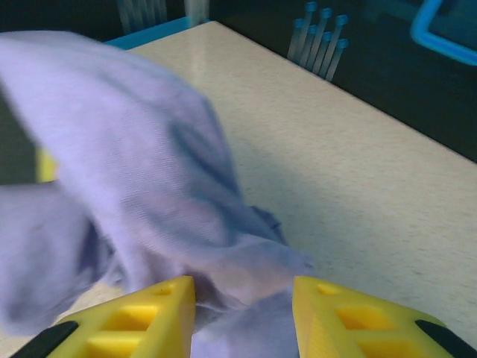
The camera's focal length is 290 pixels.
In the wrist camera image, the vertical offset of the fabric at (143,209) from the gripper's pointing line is 1 inch up.
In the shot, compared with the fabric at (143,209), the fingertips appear lower.
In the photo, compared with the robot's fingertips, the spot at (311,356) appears lower.
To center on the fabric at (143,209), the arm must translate left.
